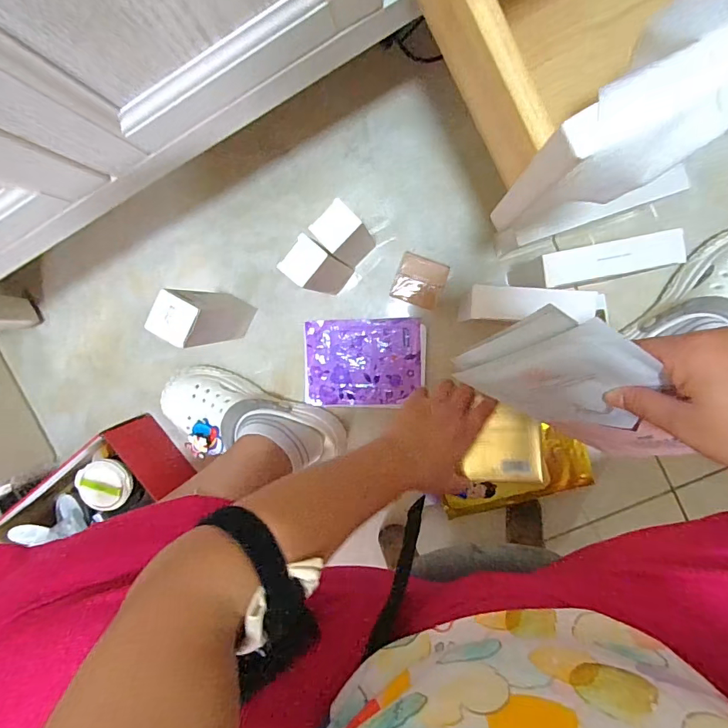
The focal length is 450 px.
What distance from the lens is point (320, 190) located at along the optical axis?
0.617 meters

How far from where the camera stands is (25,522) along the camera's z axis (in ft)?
2.034

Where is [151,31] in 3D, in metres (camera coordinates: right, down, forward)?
(-0.146, -0.229, 0.307)

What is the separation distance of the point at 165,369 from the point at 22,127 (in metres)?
0.361

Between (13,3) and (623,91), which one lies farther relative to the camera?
(13,3)

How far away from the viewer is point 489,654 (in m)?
0.226

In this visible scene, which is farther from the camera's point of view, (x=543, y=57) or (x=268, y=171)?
(x=268, y=171)

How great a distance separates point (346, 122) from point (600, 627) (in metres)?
0.610

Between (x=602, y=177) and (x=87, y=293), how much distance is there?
0.709 metres

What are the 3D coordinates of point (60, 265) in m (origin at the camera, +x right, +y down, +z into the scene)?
(-0.447, -0.145, 0.659)

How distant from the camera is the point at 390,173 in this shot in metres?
0.607

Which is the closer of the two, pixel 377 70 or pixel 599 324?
pixel 599 324

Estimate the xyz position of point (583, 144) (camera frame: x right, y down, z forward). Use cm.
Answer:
(9.5, -9.5, 19.4)

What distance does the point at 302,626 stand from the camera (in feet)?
1.111

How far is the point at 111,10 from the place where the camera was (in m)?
0.279

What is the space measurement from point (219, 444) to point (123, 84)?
0.412m

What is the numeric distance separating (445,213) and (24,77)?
46.4 centimetres

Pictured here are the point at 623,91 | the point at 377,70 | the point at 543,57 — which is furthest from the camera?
the point at 377,70

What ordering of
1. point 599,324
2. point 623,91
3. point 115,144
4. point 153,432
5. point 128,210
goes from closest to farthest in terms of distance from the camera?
point 623,91, point 599,324, point 115,144, point 128,210, point 153,432

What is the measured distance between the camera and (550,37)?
0.335 meters

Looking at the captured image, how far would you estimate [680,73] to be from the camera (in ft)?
0.604

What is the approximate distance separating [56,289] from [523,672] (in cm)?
76.4

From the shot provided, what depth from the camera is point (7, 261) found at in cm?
48.0
